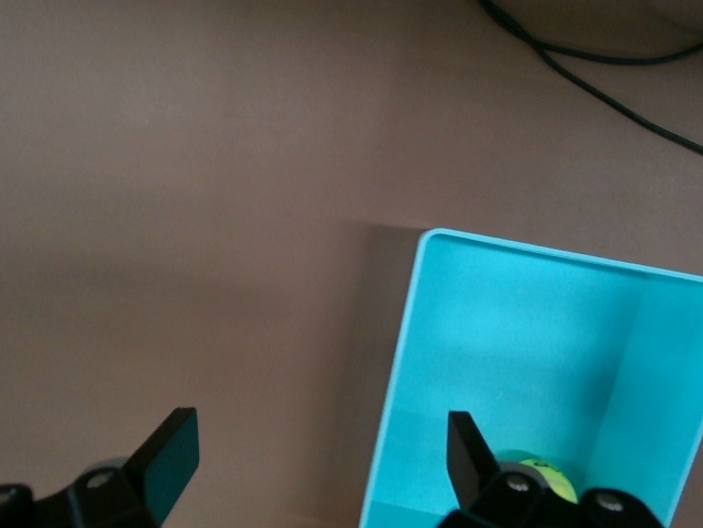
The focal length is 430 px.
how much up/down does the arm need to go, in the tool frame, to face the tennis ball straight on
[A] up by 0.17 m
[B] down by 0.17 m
B
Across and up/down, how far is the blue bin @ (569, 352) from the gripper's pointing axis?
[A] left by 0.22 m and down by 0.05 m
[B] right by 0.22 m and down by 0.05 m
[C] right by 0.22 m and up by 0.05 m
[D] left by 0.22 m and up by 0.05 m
B
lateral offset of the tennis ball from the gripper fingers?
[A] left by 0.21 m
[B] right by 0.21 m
B
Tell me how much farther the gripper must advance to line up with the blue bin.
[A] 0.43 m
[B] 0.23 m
B
